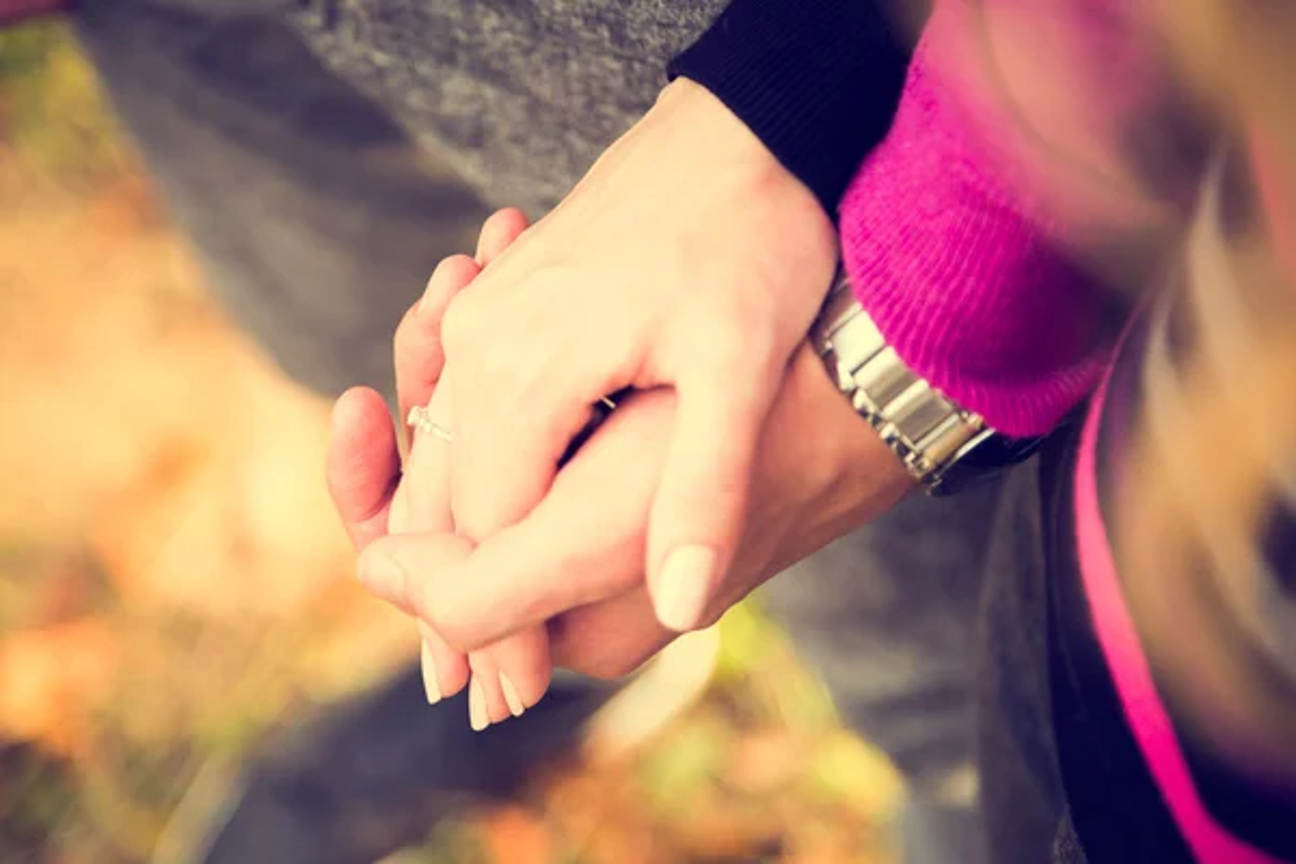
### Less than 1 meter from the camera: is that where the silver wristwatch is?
Yes.

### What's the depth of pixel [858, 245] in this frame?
0.389 meters.

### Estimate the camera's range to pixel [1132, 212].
0.364 meters.

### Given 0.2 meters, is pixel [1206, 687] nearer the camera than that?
No.

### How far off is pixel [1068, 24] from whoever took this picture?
0.339 meters.

